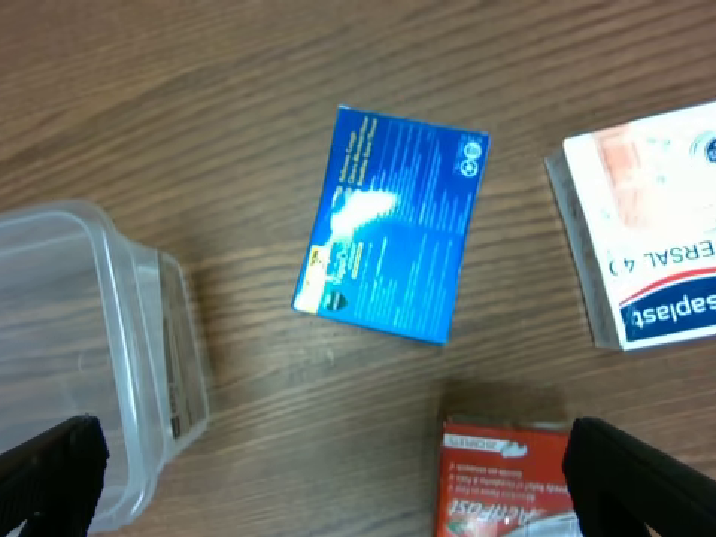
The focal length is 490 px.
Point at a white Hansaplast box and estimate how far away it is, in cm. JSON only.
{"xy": [667, 224], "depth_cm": 22.9}
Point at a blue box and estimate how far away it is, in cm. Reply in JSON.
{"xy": [391, 224], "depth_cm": 25.0}
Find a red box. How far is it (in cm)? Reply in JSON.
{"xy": [504, 478], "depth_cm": 23.0}
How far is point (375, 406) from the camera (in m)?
0.272
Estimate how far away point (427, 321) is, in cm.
24.4
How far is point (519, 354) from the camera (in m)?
0.266
